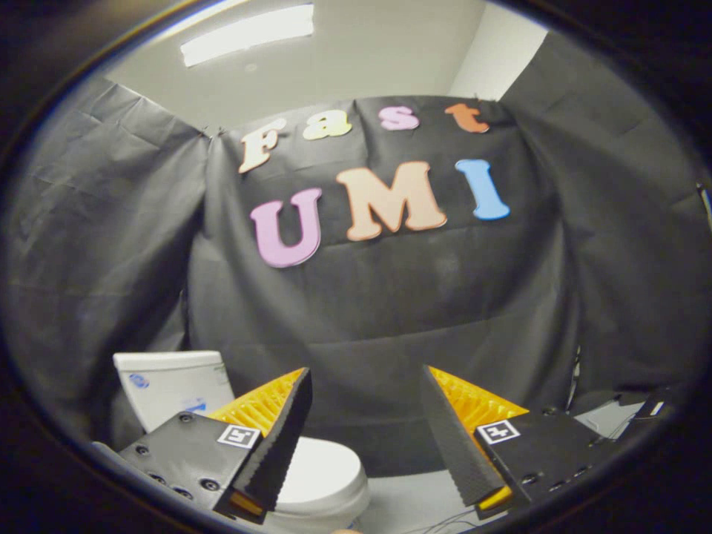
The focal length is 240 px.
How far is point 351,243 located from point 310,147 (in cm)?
55.4

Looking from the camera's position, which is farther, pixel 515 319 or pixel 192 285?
pixel 192 285

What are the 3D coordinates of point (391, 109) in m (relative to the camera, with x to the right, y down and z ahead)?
(0.158, -0.897, 0.949)

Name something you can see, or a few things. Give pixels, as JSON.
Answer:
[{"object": "light panel", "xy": [249, 35]}]

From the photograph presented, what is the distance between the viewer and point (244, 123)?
114.2 cm

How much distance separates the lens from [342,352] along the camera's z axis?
72.7cm

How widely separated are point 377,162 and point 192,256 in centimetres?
89.0

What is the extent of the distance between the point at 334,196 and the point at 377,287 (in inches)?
15.88

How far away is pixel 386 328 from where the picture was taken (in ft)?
2.414

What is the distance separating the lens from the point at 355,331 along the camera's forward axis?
745mm

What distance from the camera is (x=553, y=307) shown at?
0.643 meters

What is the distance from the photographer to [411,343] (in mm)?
712

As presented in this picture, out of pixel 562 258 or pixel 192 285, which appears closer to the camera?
pixel 562 258

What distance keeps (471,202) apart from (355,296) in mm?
565

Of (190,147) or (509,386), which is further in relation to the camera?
(190,147)

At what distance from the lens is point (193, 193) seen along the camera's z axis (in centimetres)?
92.1

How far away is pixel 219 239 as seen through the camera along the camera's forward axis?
914 mm

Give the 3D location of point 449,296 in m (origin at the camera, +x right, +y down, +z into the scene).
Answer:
(0.295, 0.105, 0.728)
